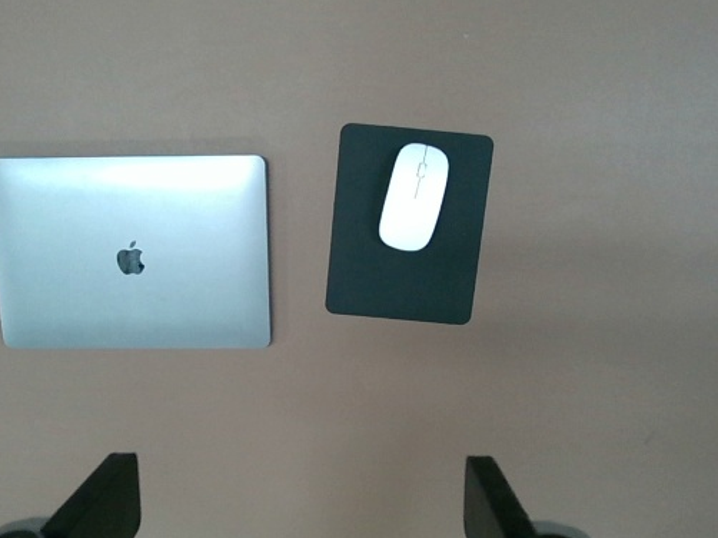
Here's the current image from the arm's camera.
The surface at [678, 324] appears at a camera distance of 64.3 cm.
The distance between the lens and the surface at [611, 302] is 63.6 cm.
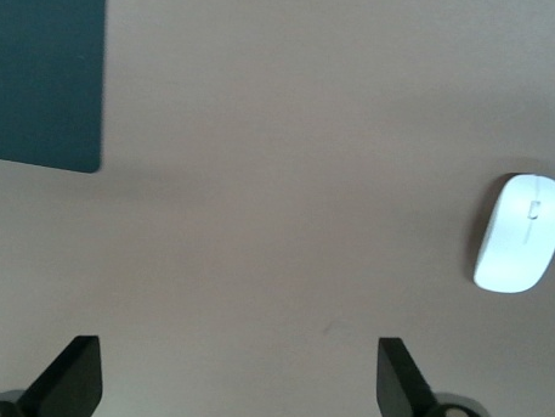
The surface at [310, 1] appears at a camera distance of 36.4 cm.
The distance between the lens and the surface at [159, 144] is 41.0 cm.
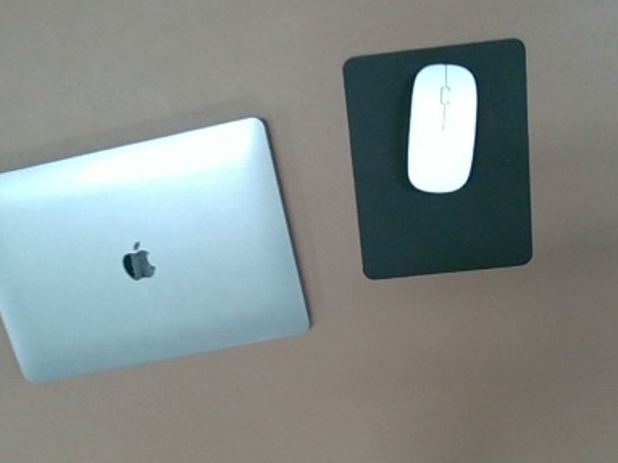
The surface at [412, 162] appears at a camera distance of 57.0 cm.
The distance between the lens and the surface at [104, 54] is 59.5 cm.
